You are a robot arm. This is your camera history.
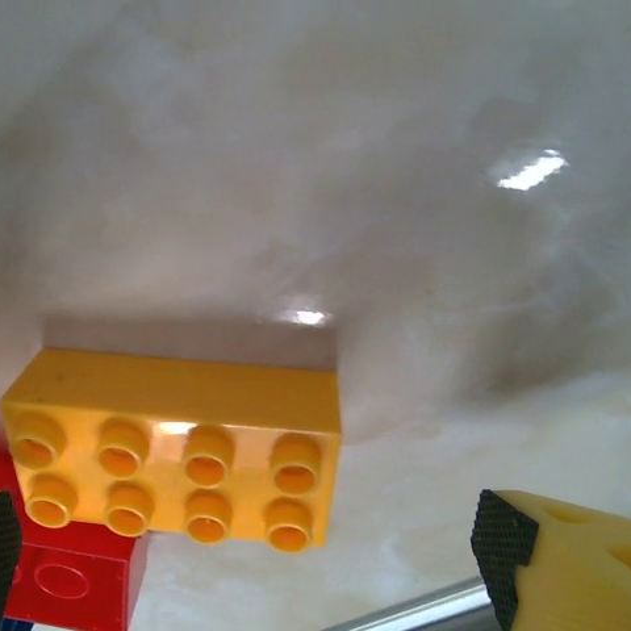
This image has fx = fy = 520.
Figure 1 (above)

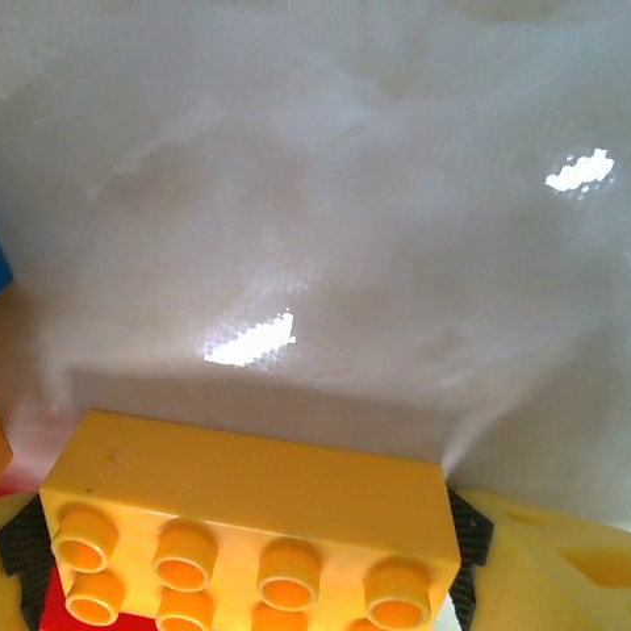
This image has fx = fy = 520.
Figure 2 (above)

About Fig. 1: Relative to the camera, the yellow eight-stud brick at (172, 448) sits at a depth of ten centimetres.
